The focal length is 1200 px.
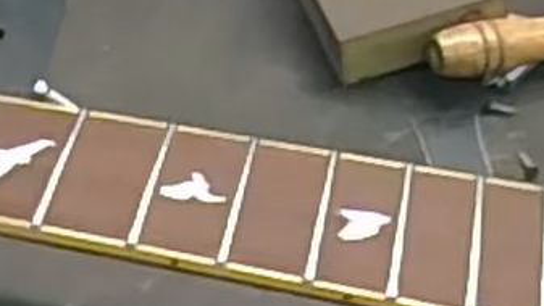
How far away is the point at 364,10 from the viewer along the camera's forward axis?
458 millimetres

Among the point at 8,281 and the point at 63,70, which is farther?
the point at 63,70

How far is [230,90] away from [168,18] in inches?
1.88

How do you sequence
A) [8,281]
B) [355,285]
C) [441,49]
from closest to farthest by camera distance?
[355,285] → [8,281] → [441,49]

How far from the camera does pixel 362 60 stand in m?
0.46

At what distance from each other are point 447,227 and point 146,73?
16.9cm

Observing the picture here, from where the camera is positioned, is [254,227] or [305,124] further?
[305,124]

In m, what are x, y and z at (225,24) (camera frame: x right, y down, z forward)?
(-0.019, -0.053, 0.490)

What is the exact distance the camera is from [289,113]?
0.46m

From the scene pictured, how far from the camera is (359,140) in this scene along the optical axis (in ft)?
1.47

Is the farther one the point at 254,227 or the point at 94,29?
the point at 94,29

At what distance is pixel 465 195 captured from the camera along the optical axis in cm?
34.6

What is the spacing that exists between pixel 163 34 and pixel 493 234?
0.19m

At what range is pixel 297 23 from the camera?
494mm

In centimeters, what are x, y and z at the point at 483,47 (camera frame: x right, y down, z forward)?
(7.9, -3.9, 44.3)

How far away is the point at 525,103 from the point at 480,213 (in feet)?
0.43

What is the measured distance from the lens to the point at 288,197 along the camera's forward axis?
343mm

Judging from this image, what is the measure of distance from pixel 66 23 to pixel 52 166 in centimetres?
14.5

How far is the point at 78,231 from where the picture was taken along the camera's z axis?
33.1cm

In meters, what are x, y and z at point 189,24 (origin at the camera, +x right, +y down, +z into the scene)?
(-0.034, -0.052, 0.488)

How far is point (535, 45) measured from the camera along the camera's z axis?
0.45m

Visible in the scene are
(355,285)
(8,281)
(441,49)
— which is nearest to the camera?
(355,285)

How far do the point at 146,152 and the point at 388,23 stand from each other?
5.51 inches
